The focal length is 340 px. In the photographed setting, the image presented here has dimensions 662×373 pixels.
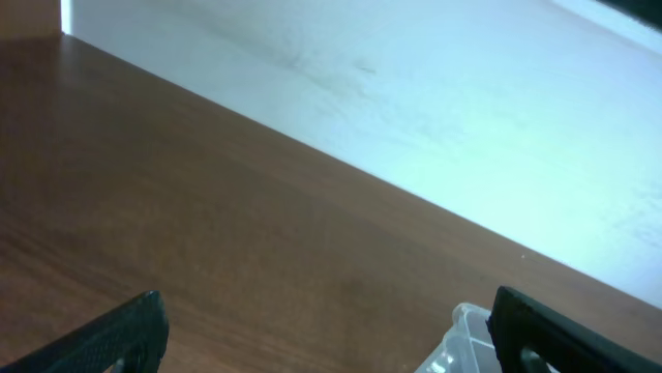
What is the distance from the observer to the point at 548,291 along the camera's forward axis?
21.92 inches

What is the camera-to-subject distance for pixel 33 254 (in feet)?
0.908

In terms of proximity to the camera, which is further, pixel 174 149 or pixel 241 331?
pixel 174 149

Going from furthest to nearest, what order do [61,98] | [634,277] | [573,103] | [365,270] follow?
[634,277] > [573,103] > [61,98] > [365,270]

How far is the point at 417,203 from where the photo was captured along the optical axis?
62.2 cm

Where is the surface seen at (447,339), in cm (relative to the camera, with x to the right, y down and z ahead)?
(9.7, 12.8, 28.2)

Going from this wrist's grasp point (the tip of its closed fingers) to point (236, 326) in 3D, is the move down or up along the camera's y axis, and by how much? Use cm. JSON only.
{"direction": "down", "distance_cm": 9.0}

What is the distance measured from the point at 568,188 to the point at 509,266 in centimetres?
17.8

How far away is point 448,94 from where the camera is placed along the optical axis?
21.50 inches

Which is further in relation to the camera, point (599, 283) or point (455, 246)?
point (599, 283)

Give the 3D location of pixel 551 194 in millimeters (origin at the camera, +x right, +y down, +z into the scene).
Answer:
(394, 13, 599)

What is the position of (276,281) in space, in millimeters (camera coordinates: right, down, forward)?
(-59, 99, 354)

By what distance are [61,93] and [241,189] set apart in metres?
0.288

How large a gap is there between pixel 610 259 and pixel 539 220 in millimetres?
169

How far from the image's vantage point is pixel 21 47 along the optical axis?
51.9cm

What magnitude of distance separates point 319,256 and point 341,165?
0.826ft

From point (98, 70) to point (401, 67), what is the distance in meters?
0.499

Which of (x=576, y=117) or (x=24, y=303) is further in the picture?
(x=576, y=117)

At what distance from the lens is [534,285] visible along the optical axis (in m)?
0.553

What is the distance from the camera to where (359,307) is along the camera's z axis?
0.370 m

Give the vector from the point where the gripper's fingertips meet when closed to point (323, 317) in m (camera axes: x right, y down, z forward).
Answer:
(-0.008, 0.099, 0.246)

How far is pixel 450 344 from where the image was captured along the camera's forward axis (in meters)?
0.274

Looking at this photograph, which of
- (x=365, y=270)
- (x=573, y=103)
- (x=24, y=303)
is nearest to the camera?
(x=24, y=303)

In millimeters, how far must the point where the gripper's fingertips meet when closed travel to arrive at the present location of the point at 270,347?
232

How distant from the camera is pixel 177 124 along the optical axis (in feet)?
1.702

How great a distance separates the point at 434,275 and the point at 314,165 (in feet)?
0.867

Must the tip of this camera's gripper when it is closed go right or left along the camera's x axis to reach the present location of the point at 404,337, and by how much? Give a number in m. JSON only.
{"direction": "right", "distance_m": 0.079}
